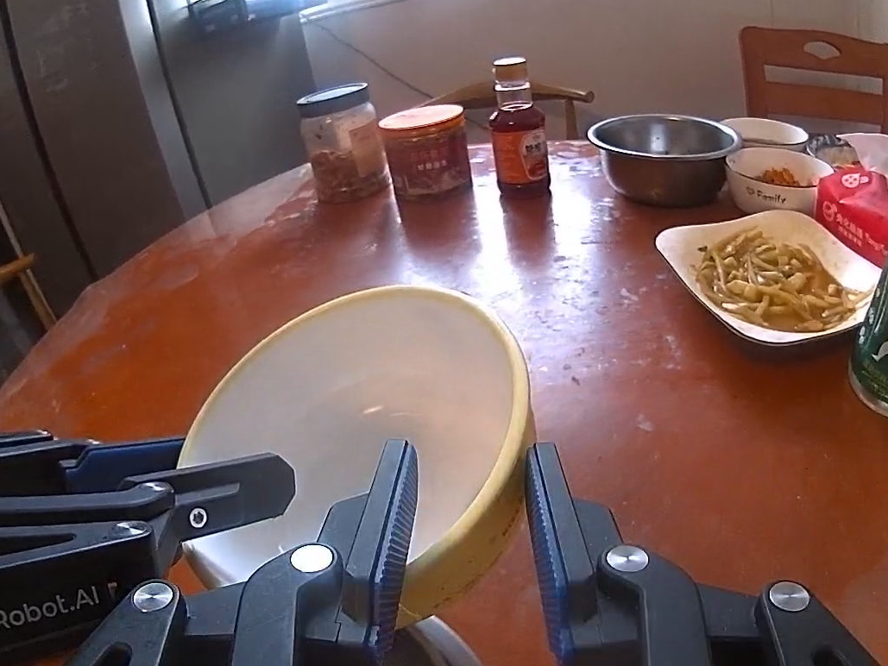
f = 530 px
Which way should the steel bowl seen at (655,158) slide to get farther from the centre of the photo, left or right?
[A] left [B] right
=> [B] right
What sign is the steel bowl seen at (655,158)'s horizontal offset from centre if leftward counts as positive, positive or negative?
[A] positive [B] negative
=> [B] negative
